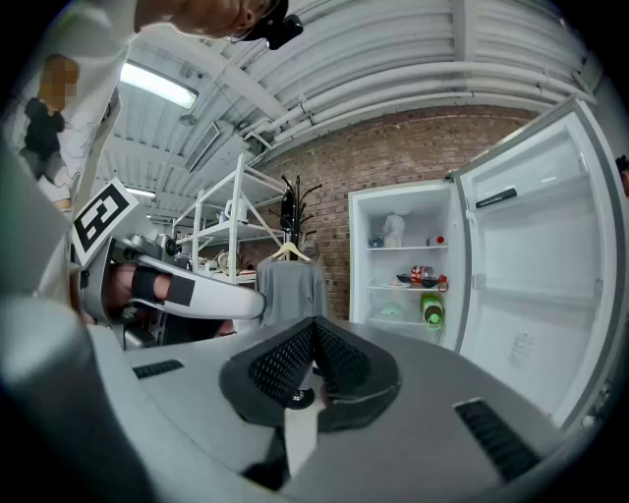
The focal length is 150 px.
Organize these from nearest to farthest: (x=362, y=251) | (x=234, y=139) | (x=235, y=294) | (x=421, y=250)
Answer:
(x=235, y=294), (x=362, y=251), (x=421, y=250), (x=234, y=139)

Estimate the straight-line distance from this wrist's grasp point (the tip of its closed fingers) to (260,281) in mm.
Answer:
904

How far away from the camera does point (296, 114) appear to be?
1185 mm

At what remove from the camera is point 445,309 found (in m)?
0.535

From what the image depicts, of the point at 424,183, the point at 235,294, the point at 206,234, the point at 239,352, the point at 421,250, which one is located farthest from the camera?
the point at 206,234

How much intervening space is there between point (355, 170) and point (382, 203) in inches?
29.56

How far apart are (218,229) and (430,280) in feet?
4.798

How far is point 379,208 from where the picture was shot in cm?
73.7

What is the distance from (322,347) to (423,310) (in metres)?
0.822

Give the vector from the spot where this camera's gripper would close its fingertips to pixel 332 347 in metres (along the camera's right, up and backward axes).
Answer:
(0.019, -0.011, 0.021)

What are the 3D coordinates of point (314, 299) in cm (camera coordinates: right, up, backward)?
(-0.4, -29.3, -83.1)

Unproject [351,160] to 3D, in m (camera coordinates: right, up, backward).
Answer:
(0.346, 0.831, -1.260)

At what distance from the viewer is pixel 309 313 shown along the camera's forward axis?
832 mm

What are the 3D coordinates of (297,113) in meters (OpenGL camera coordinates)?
(-0.173, 1.350, -1.173)

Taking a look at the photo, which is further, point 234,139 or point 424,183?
point 234,139

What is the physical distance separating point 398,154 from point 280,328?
146.9 centimetres

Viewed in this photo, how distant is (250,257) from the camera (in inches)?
72.20

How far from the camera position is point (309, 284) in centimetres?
84.6

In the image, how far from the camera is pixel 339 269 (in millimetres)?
1260

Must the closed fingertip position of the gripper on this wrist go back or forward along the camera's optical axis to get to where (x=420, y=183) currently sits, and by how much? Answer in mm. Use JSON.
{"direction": "forward", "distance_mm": 400}

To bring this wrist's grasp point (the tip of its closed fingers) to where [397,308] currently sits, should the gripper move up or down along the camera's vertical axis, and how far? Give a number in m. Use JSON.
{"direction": "down", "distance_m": 0.299}

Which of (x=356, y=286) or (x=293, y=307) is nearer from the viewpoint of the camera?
(x=356, y=286)

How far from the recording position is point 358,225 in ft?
2.153

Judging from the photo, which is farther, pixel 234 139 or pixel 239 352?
pixel 234 139

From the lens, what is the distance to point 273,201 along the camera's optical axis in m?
1.693

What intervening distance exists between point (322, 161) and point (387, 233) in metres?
1.078

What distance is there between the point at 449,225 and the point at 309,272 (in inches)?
29.94
